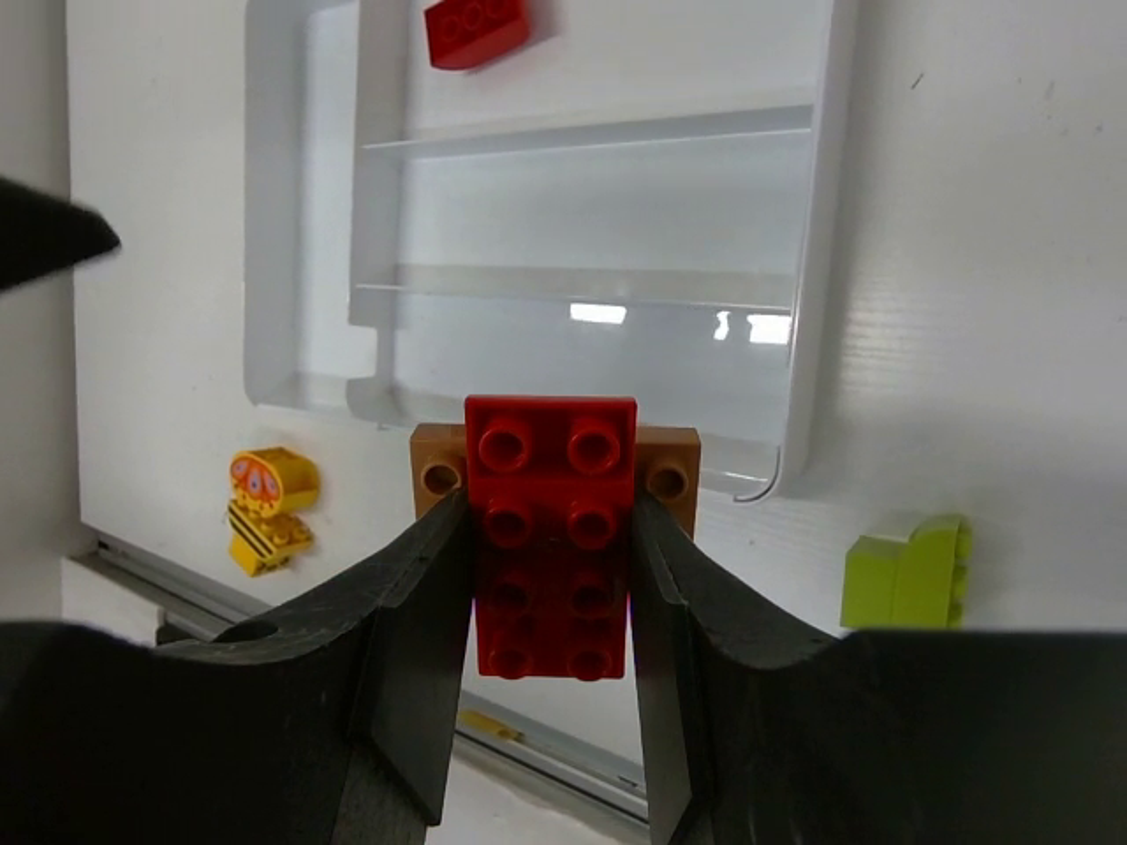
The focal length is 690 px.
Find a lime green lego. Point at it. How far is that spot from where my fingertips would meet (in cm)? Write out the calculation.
Where the fingertips would meet: at (551, 506), depth ≈ 14.9 cm
Lime green lego: at (902, 585), depth ≈ 26.5 cm
Ahead = object depth - fingertip depth = 26.5 - 14.9 = 11.6 cm
Right of the fingertips ≈ 13.0 cm
Down from the fingertips ≈ 4.6 cm
Total distance = sqrt(ahead^2 + right^2 + down^2) = sqrt(11.6^2 + 13.0^2 + 4.6^2) = 18.0 cm
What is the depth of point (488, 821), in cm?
42.4
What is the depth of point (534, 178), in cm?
37.2
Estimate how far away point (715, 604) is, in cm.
8.6
